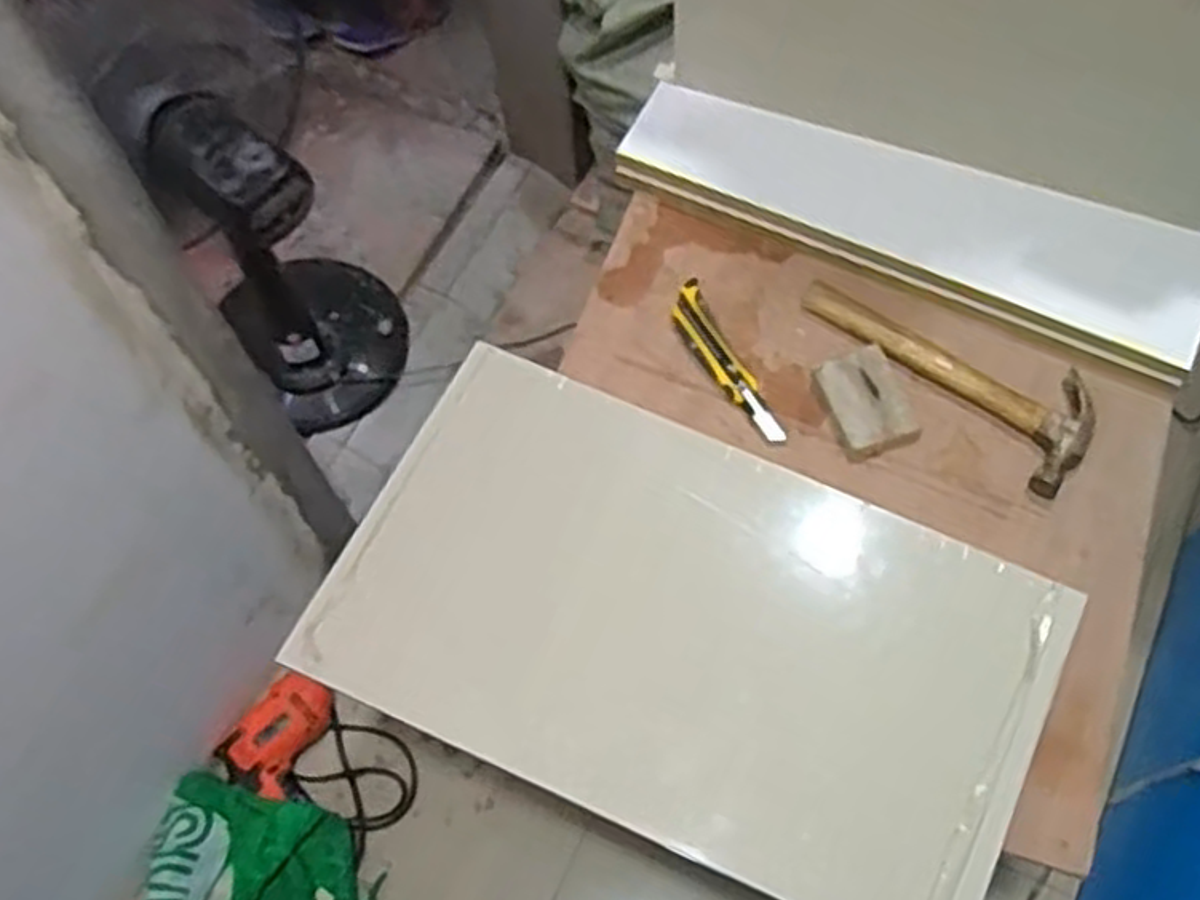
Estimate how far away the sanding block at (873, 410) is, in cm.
104.8
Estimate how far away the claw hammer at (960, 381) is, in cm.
107.0
